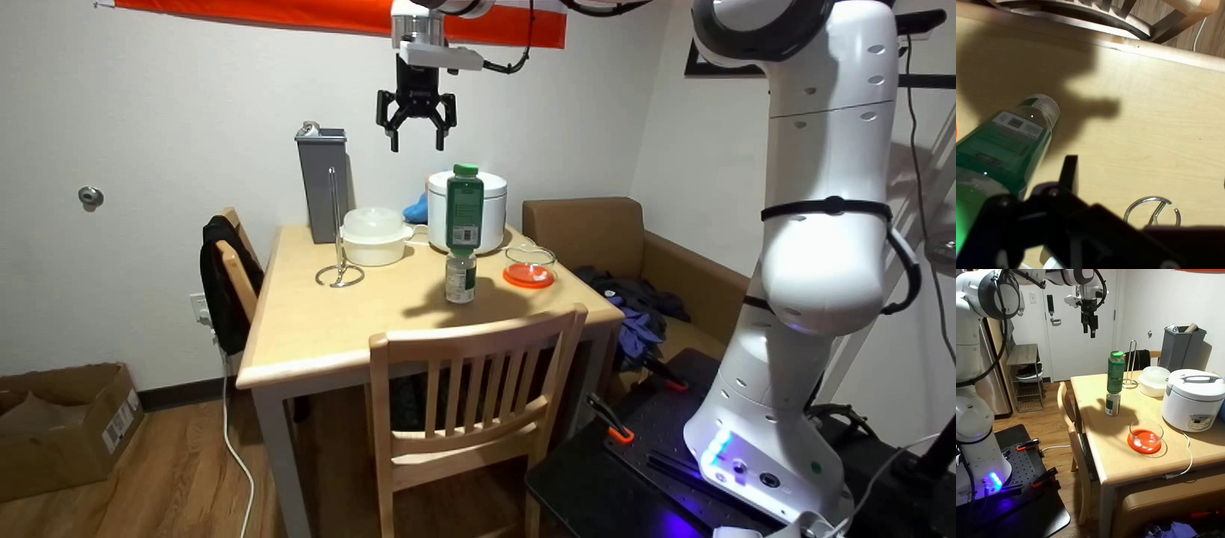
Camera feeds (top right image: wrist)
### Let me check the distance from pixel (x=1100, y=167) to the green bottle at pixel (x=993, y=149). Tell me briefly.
That's roughly 35.2 cm.

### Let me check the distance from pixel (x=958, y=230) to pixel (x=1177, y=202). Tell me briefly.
That's roughly 52.9 cm.

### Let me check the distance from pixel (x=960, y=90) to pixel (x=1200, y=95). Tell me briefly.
That's roughly 48.4 cm.

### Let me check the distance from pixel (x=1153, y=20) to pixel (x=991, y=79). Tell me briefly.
That's roughly 96.5 cm.

